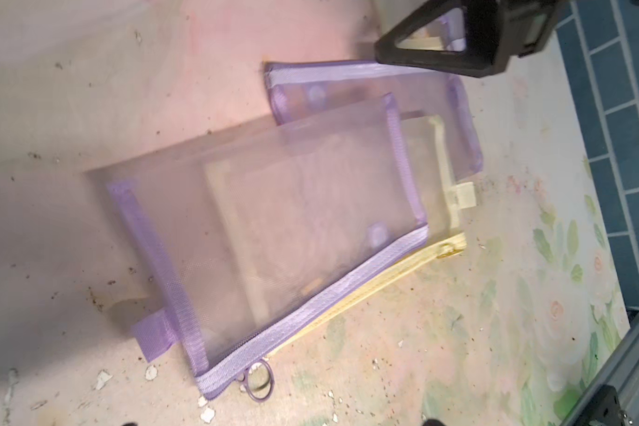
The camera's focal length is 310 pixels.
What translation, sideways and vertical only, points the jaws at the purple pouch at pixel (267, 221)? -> left 0.9 cm; up 1.0 cm
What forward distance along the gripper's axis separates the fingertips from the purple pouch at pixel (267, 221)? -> approximately 12.6 cm
